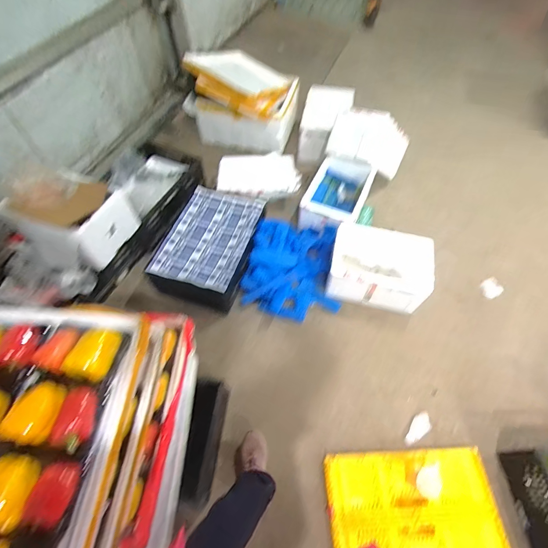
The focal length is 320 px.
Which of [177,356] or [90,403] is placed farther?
[177,356]

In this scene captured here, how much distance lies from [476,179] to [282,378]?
176.5 centimetres

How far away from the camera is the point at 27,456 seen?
589 mm

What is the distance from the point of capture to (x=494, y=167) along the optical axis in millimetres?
2036

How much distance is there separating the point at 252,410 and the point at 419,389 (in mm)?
707

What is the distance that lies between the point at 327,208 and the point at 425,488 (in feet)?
3.902

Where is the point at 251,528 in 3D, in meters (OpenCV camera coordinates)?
(-0.060, 0.675, 0.835)

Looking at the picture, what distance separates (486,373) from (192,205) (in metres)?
1.528

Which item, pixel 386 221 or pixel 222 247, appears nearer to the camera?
pixel 222 247

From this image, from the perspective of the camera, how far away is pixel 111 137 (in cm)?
200.2

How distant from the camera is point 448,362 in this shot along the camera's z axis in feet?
4.507

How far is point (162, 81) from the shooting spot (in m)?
2.380

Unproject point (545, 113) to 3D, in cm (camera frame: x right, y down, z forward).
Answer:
(181.6, -107.6, 210.8)

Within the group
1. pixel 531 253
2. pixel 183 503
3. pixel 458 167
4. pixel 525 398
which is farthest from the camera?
pixel 458 167

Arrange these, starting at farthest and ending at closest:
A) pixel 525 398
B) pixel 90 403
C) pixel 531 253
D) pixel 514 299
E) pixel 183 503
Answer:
pixel 531 253, pixel 514 299, pixel 525 398, pixel 183 503, pixel 90 403

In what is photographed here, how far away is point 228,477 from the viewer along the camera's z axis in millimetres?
1146

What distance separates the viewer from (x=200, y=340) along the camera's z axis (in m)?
1.414

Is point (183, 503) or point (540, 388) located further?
point (540, 388)

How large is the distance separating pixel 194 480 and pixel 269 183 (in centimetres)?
141.3

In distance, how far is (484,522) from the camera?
107.3 centimetres

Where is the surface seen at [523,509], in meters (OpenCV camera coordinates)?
(0.869, 0.820, 1.100)

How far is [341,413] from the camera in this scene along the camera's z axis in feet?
4.214

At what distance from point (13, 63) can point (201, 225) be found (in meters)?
1.158
